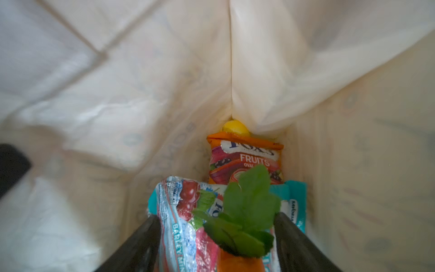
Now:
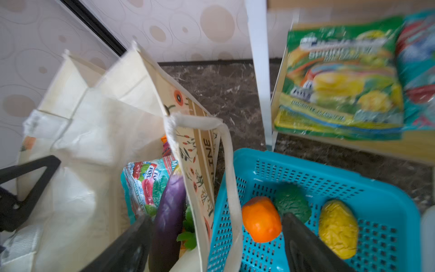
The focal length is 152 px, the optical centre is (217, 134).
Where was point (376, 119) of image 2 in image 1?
out of view
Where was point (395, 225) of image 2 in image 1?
out of view
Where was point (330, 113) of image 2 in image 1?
out of view
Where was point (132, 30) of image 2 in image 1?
out of view
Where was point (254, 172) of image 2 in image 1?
hidden
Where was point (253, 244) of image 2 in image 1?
out of view
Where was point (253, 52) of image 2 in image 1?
out of view
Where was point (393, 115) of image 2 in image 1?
out of view
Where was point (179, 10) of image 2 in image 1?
out of view
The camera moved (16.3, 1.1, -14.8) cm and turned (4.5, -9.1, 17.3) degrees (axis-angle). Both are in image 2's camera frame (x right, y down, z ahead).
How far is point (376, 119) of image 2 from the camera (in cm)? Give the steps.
Same point in image 1: out of view, so can't triangulate
Depth by eye ≈ 17.2 cm
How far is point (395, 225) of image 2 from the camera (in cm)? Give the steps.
Same point in image 1: out of view, so can't triangulate
Depth by eye ≈ 20.4 cm
